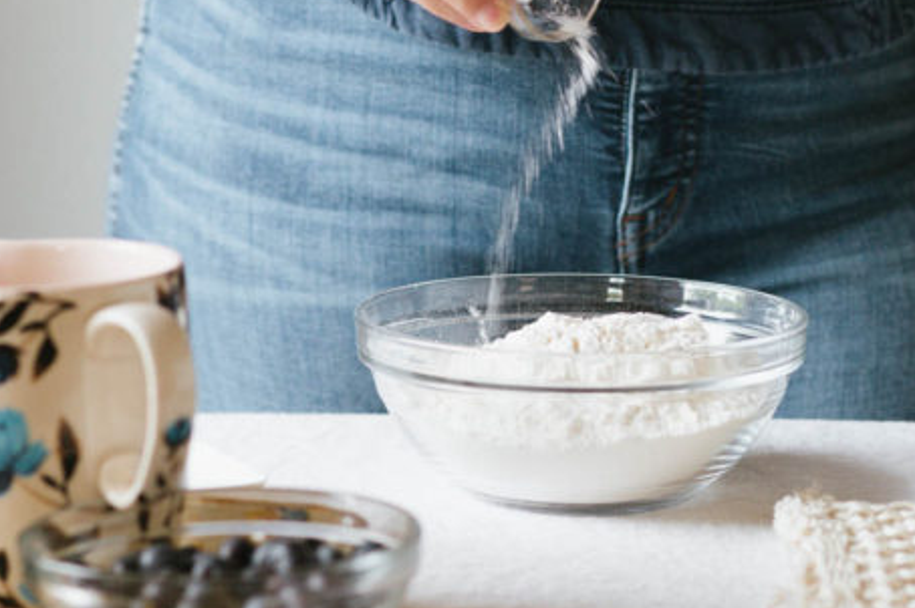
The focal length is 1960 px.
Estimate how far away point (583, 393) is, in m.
0.765
